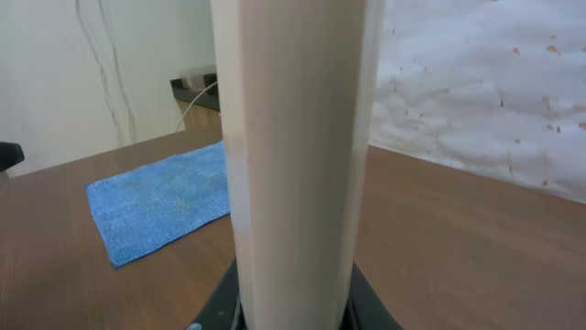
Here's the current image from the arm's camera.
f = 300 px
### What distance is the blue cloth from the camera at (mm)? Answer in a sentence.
The camera is 457 mm from the blue cloth.

